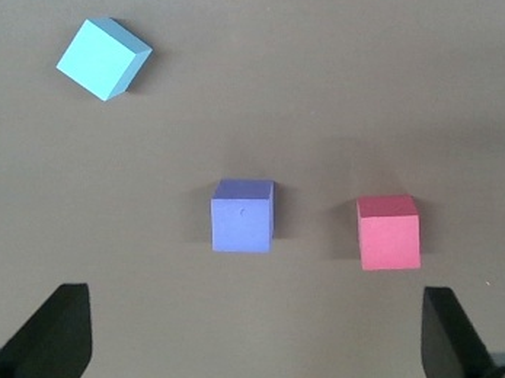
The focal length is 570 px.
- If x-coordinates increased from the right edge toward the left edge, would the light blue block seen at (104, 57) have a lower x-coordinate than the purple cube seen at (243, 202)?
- no
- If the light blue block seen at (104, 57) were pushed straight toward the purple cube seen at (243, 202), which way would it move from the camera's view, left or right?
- right
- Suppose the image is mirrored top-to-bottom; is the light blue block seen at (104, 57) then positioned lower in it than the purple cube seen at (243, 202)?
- yes
